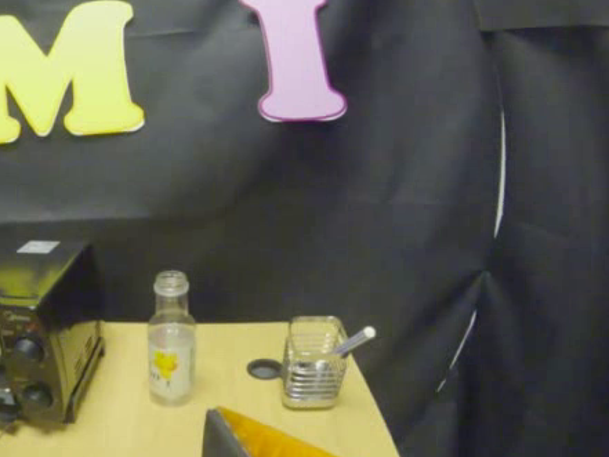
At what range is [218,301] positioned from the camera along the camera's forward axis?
0.832 metres

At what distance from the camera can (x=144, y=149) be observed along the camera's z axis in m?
0.735

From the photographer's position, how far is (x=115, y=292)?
0.766m

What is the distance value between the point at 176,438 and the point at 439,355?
0.783 meters

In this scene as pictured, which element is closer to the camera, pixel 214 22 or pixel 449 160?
pixel 214 22

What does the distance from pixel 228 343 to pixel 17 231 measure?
46.7 cm

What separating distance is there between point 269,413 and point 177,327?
0.173 metres

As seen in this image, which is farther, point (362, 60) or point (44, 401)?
point (362, 60)

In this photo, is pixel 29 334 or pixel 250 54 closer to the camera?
pixel 29 334

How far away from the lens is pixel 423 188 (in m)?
0.899

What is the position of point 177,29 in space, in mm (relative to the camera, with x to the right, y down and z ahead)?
(-192, -415, 711)

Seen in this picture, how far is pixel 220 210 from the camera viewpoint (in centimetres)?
79.5

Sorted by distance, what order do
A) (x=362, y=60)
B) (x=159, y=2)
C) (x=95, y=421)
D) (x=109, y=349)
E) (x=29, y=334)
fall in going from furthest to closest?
1. (x=362, y=60)
2. (x=159, y=2)
3. (x=109, y=349)
4. (x=95, y=421)
5. (x=29, y=334)

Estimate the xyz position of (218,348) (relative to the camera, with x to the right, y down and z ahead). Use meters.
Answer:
(-0.123, 0.208, 0.646)

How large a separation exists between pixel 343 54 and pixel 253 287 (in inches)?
21.19

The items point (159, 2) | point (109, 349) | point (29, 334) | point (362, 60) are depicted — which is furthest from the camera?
point (362, 60)

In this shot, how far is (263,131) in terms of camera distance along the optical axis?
0.785 m

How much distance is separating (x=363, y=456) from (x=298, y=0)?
0.822 m

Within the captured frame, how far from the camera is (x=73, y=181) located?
71.1 cm

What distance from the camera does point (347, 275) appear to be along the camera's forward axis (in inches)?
35.41

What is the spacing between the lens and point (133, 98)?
0.714 metres

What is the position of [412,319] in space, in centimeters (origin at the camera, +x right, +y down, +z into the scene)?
(26.4, 21.9, 97.6)

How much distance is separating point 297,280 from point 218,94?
1.386 ft
